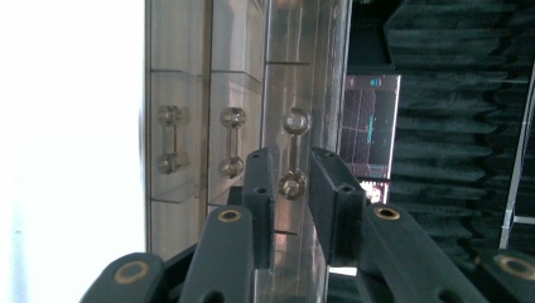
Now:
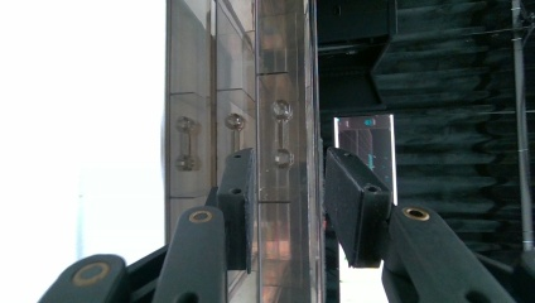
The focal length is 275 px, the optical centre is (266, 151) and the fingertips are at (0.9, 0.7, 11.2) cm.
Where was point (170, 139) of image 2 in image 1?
[151, 133]
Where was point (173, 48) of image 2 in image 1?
[155, 6]
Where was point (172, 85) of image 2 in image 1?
[153, 58]
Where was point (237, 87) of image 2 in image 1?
[238, 69]
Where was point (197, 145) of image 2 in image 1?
[185, 138]
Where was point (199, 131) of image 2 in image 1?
[188, 120]
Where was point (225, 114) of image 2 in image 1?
[220, 104]
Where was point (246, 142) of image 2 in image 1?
[245, 142]
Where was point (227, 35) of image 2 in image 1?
out of view
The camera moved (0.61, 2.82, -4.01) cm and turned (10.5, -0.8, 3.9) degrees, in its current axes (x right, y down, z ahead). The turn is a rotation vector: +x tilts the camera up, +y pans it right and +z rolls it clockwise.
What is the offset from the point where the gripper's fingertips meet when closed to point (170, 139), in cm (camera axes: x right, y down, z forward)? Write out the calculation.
In image 1: (151, 133)
Lens distortion: small
With the camera's turn undone = (151, 133) rotated by (-10.5, 0.8, -3.9) degrees = (155, 191)
Parallax in y = 191 - 139 = 52 px
Pixels from centre = 191 - 151 = 40 px
Depth = (focal length * move down - pixels from centre * move ahead) / parallax = (275 * 2.82 - 40 * (-4.01)) / 52 = (775.5 - (-160.4)) / 52 = 935.9 / 52 = 18.0 cm
Right of the camera = (x - centre x) * depth / focal length = (170 - 266) * 18.0 / 275 = -6.3 cm
Down from the camera = (y - centre y) * depth / focal length = (139 - 151) * 18.0 / 275 = -0.8 cm
Offset = (right, down, depth) - fingertips = (-6.3, -0.8, 18.0) - (0.9, 0.7, 11.2) = (-7.2, -1.5, 6.8) cm
Between the fingers? no
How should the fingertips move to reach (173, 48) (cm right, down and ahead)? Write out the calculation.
In image 1: (155, 6)
Lens distortion: small
With the camera's turn undone = (155, 6) rotated by (-10.5, 0.8, -3.9) degrees = (160, 73)
Parallax in y = 73 - 48 = 25 px
Pixels from centre = 73 - 151 = -78 px
Depth = (focal length * move down - pixels from centre * move ahead) / parallax = (275 * 2.82 - (-78) * (-4.01)) / 25 = (775.5 - 312.78) / 25 = 462.72 / 25 = 18.5 cm
Right of the camera = (x - centre x) * depth / focal length = (173 - 266) * 18.5 / 275 = -6.3 cm
Down from the camera = (y - centre y) * depth / focal length = (48 - 151) * 18.5 / 275 = -6.9 cm
Offset = (right, down, depth) - fingertips = (-6.3, -6.9, 18.5) - (0.9, 0.7, 11.2) = (-7.2, -7.6, 7.3) cm
Between the fingers? no
